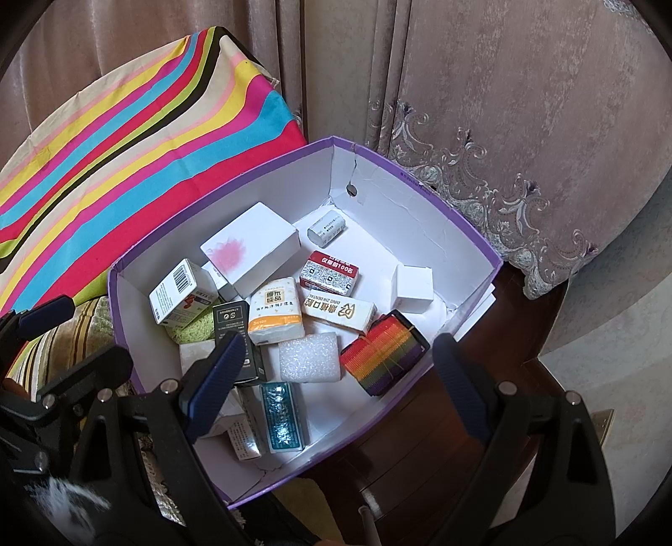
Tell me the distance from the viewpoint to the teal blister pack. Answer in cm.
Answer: 20.8 cm
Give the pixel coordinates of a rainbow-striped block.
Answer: [384, 353]
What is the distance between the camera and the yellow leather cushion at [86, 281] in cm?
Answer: yellow leather cushion not visible
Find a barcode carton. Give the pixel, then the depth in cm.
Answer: [179, 298], 22.1 cm
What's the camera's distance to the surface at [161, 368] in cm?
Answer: 18.7 cm
